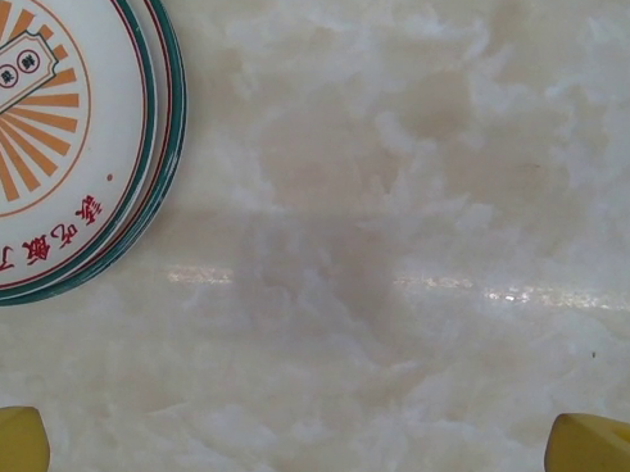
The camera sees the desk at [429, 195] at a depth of 26 cm.
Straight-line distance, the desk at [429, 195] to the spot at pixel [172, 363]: 16 cm.
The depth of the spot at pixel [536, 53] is 26 cm.
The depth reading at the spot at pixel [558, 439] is 9 cm.
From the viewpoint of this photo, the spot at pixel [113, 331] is 27 cm away.
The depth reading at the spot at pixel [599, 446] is 8 cm.
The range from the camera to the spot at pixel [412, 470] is 27 cm.
